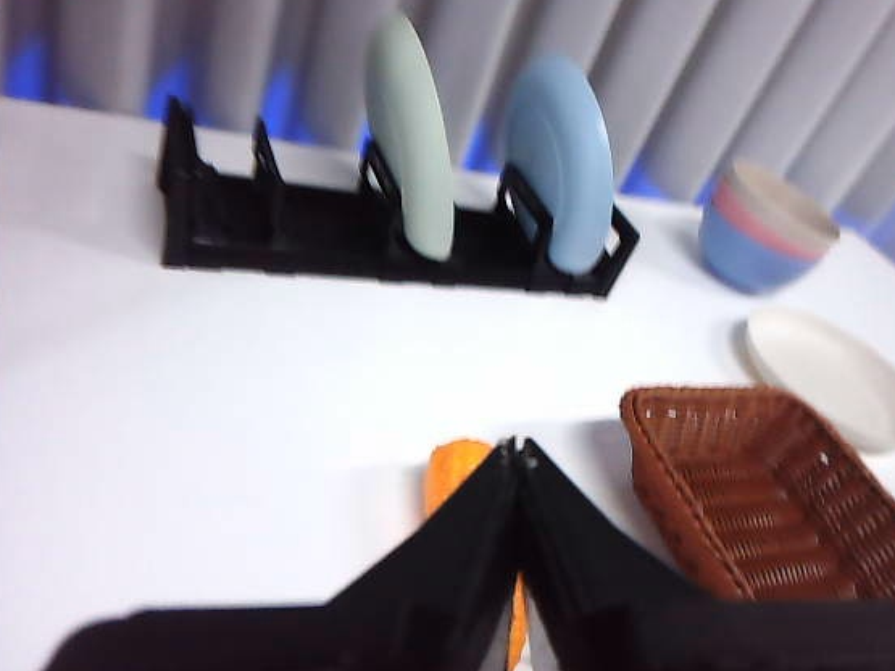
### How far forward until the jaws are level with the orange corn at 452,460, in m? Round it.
Close to 0.25 meters.

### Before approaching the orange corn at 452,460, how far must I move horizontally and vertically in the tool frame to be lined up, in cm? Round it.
The alignment correction needed for the orange corn at 452,460 in the tool frame is 4 centimeters left and 15 centimeters down.

